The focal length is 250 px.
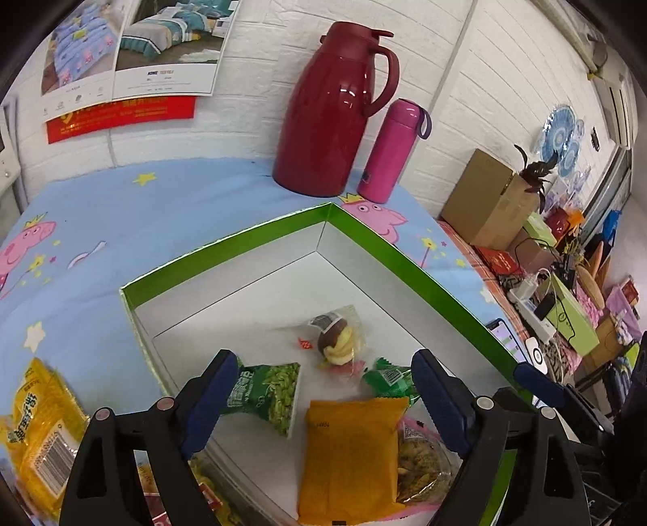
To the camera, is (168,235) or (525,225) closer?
(168,235)

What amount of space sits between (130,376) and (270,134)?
0.449 m

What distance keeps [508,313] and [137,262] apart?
685mm

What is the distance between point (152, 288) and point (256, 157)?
1.279ft

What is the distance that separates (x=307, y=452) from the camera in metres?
0.140

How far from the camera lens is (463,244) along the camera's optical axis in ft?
1.978

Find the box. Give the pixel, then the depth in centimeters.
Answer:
(404, 259), 21.7 centimeters

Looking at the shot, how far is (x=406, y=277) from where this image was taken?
0.223 meters

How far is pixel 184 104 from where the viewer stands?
291mm

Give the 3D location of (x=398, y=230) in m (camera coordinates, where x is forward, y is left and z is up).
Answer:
(0.387, -0.121, 0.089)

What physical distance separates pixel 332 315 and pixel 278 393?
0.075 metres

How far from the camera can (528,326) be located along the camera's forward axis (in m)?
0.463

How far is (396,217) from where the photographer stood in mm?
410

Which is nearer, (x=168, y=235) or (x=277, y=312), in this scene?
(x=277, y=312)

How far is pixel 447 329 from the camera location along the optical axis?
0.702 feet

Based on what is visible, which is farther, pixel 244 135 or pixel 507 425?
pixel 244 135

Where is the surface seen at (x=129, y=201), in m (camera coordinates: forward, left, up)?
(0.271, 0.290, 0.123)

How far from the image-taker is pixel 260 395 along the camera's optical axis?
0.139 metres
